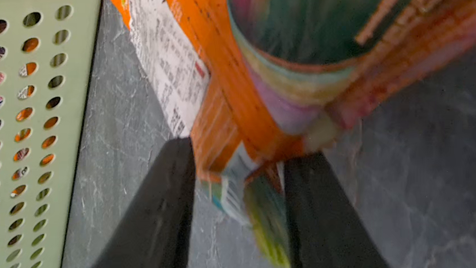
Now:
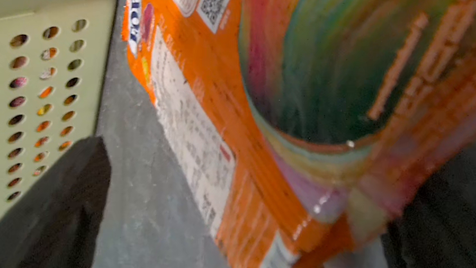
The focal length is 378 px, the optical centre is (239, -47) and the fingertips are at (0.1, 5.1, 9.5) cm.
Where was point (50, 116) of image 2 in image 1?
[31, 123]
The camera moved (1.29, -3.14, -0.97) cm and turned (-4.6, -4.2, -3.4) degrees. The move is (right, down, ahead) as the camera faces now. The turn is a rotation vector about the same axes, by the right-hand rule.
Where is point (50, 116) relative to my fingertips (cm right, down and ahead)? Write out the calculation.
Same point in image 1: (31, 123)
Lens distortion: small
Corrected for the turn = (31, 123) rotated by (4.6, 4.2, 3.4) degrees = (63, 71)
Parallax in y = 71 - 116 = -45 px
Pixels from centre = 71 - (-47) = 118 px
Depth = (focal length * move down - pixels from centre * move ahead) / parallax = (378 * (-3.14) - 118 * (-0.97)) / (-45) = (-1186.92 - (-114.46)) / (-45) = -1072.46 / (-45) = 23.8 cm
Right of the camera ~ -11.9 cm
Down from the camera ~ 9.5 cm
Offset = (right, down, depth) - fingertips = (-11.9, 9.5, 23.8) - (0.1, 5.1, 9.5) = (-12.0, 4.4, 14.3) cm
Between the fingers? no
